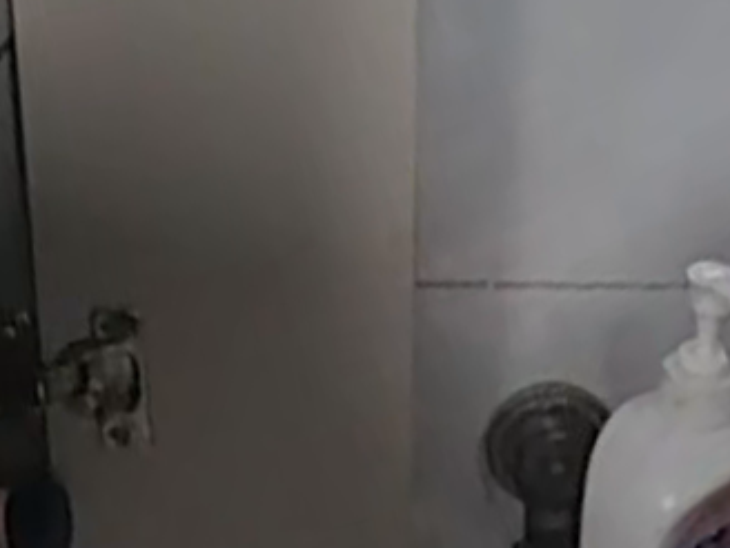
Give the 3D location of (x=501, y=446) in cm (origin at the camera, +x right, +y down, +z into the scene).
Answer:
(5.7, 7.3, 70.5)

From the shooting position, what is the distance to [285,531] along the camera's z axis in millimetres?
691

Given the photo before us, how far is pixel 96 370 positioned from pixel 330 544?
0.143 m

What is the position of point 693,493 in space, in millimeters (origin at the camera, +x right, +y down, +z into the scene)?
(121, 82, 628)

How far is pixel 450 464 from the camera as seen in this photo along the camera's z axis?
2.311 ft

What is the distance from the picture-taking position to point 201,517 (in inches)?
26.49

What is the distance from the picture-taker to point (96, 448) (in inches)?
25.04

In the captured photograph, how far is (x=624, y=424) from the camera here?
64.4 centimetres

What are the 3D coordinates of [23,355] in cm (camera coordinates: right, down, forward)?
(-13.4, 3.2, 62.8)

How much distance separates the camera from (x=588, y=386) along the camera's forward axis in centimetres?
71.0

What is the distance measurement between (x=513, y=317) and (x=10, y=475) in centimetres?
21.6

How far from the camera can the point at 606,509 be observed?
25.62 inches

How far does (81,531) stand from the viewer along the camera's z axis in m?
0.658

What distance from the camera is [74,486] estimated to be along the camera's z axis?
64.4cm
